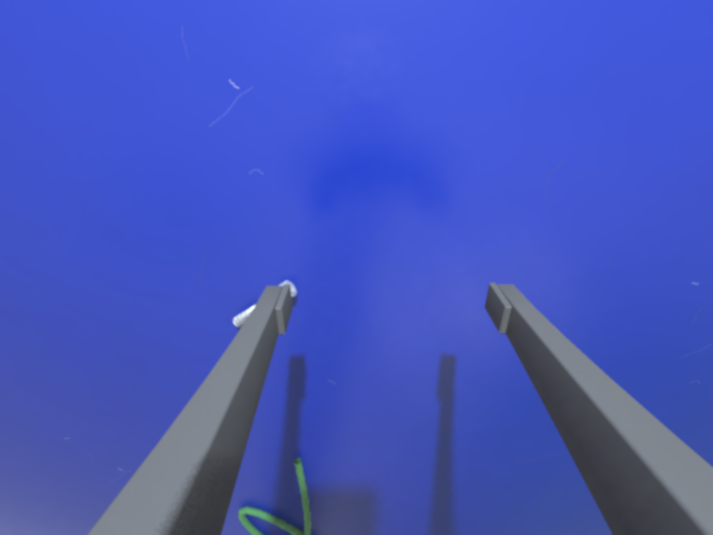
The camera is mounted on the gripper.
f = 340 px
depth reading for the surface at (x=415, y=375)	208 millimetres
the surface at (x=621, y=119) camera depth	142 millimetres
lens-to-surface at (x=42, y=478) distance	258 millimetres
